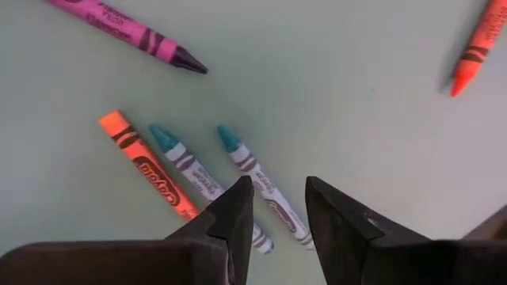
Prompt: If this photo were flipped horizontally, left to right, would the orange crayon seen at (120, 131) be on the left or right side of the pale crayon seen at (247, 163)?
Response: Right.

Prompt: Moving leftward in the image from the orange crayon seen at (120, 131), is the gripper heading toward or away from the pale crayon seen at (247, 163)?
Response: Away from.

